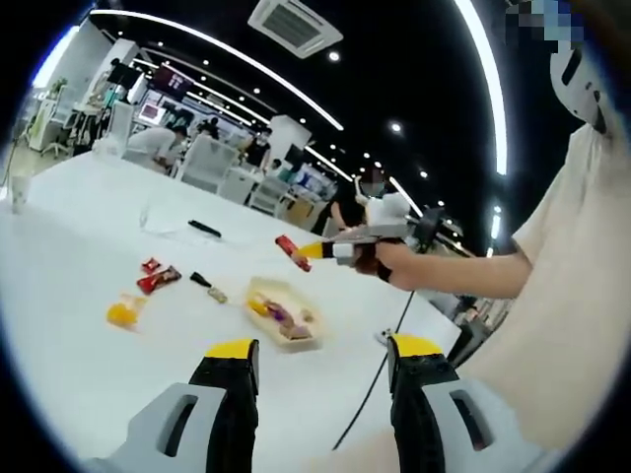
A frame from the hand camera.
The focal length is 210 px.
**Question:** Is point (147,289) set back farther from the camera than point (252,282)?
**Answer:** No.

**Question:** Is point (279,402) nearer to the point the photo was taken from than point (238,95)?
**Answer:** Yes.

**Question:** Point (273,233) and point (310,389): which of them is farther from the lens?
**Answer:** Point (273,233).

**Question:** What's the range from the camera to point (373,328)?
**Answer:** Around 0.632 meters.

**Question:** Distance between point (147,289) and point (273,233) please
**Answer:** Around 0.762 meters.

